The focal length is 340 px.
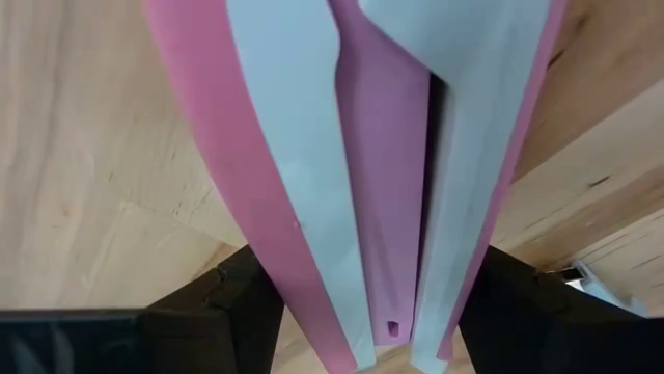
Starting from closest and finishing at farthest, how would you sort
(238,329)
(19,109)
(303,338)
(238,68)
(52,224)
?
(238,68) < (238,329) < (19,109) < (52,224) < (303,338)

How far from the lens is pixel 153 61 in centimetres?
7.8

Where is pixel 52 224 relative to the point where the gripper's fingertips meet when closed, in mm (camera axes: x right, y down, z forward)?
(-106, -7, 3)

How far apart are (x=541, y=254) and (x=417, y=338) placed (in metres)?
0.064

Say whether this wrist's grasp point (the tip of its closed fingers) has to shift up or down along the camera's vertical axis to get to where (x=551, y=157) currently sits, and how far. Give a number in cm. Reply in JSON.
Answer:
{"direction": "up", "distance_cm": 2.8}

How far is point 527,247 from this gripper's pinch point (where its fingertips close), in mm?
57

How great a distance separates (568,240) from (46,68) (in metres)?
0.158

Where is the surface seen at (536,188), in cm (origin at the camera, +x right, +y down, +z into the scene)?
(6.0, -0.1, 9.9)

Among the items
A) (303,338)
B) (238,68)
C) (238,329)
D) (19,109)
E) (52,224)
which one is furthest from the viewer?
(303,338)

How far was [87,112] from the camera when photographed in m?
0.086

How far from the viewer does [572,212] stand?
10.5 cm

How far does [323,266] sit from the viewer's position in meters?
0.066

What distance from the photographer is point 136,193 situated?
103 mm

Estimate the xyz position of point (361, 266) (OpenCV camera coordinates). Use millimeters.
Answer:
(5, 15, 66)

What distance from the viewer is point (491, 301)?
0.250ft

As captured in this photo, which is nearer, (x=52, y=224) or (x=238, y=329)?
(x=238, y=329)

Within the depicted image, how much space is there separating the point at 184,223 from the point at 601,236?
0.457 ft

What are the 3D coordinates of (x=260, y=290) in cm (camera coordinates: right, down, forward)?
(-1.6, 2.2, 7.5)

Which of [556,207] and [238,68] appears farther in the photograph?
[556,207]

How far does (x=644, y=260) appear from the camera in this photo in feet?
0.388

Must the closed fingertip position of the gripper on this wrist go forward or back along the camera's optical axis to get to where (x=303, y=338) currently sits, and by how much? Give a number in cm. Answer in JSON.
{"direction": "forward", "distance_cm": 4.6}

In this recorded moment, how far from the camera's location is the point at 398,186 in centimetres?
5.6

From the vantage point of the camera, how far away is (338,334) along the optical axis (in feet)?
0.269

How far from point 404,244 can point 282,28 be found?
0.043m

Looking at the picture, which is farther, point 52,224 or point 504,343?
point 52,224

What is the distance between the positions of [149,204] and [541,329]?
108 mm

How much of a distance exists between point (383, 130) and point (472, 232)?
0.026m
